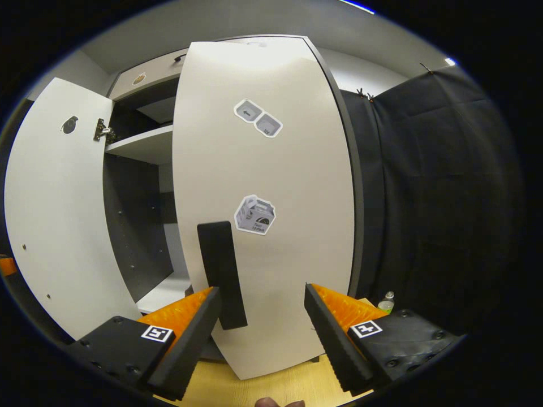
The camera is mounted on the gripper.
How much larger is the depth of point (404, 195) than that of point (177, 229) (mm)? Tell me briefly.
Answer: Roughly 276 mm farther from the camera.
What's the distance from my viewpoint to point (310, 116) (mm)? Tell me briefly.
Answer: 255 mm or so.
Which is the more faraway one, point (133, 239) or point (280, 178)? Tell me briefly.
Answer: The farther one is point (133, 239).
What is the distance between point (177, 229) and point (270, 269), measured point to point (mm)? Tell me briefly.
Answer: The distance is about 445 mm.
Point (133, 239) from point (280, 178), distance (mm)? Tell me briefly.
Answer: 406 mm or so.
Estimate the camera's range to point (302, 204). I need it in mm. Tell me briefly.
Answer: Maybe 257 mm.
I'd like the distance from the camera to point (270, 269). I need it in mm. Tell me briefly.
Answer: About 250 mm from the camera.
